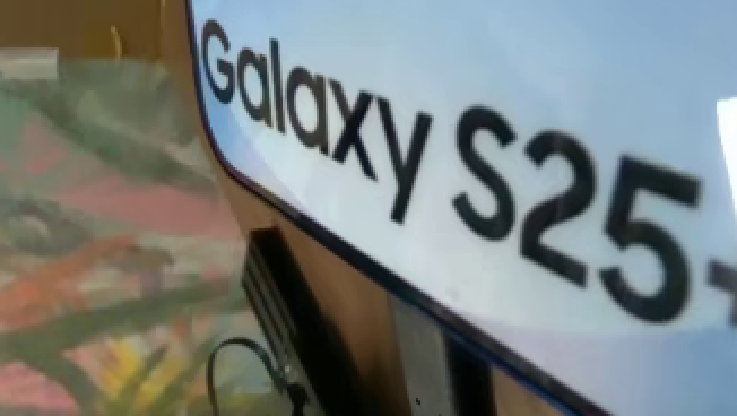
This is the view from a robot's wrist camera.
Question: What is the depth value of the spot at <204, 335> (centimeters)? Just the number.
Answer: 123.1

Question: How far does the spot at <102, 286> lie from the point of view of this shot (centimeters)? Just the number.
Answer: 107.1

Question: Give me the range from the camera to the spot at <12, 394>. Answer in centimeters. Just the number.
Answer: 113.4

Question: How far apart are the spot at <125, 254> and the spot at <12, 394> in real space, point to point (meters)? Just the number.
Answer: 0.302

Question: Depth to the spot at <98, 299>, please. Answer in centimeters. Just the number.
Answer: 108.6

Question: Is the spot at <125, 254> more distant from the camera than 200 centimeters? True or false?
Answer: false

